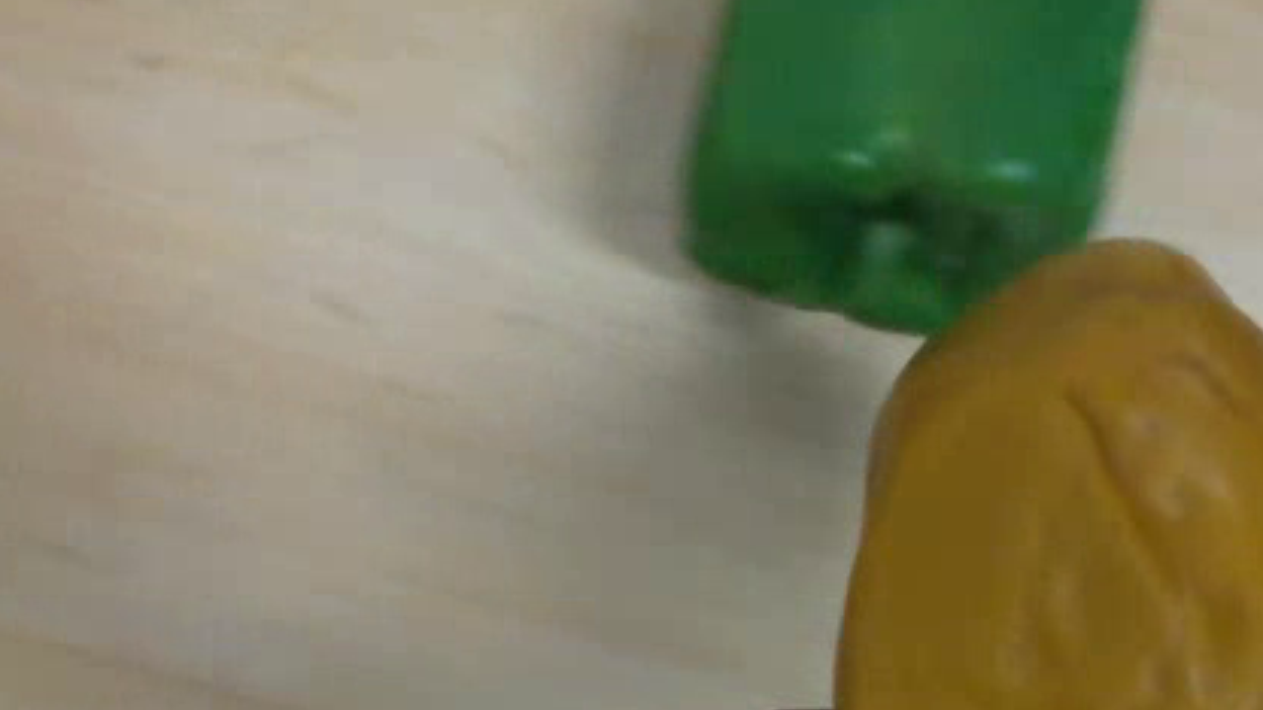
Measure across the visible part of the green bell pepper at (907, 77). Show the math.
Actual size ≈ 5.7 cm
Edges: (720, 40), (1119, 120)
Size in the image = √((1119 - 720)² + (120 - 40)²) = 407 px
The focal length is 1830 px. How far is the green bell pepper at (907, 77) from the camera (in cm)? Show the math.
Depth = focal length · actual size / size in the image = 1830 · 5.7 / 407 = 25.6 cm
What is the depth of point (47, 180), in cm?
29.9
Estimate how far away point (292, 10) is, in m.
0.308
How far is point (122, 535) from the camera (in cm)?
29.1
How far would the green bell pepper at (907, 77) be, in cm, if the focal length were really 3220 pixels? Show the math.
Depth = focal length · actual size / size in the image = 3220 · 5.7 / 407 = 45.1 cm
